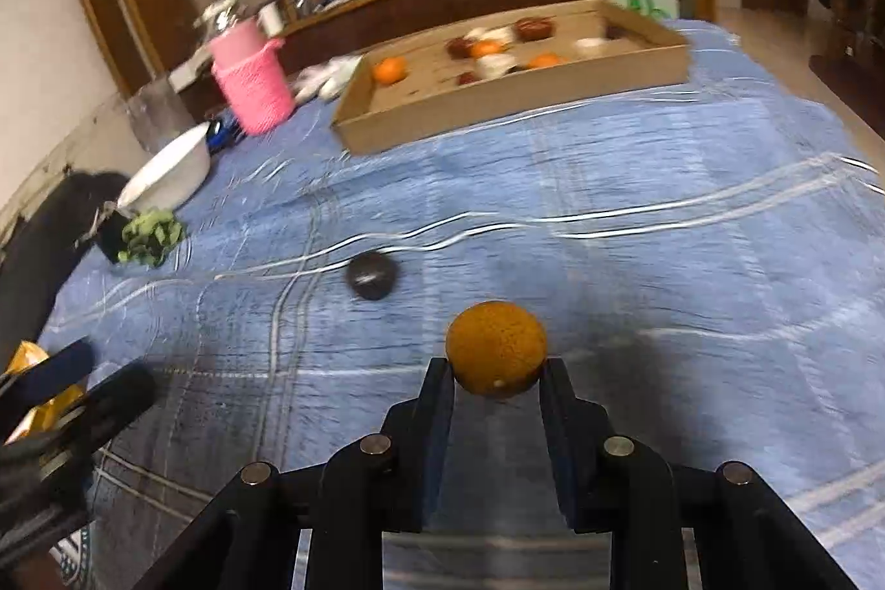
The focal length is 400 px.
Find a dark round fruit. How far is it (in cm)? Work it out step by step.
Location: (371, 276)
Edge pixels: (356, 295), (386, 254)
Apparent size = sqrt((386 - 356)**2 + (295 - 254)**2) = 51 px
True size ~ 2.5 cm
Depth = focal length * true size / apparent size = 400 * 2.5 / 51 = 19.6 cm
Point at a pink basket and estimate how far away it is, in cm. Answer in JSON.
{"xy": [250, 85], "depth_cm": 37.8}
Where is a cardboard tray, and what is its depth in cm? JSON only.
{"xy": [515, 101], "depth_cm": 27.9}
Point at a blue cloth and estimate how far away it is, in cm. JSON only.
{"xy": [689, 289], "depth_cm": 15.5}
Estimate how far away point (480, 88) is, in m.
0.270
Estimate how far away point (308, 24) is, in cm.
69.6
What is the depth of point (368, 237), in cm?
22.4
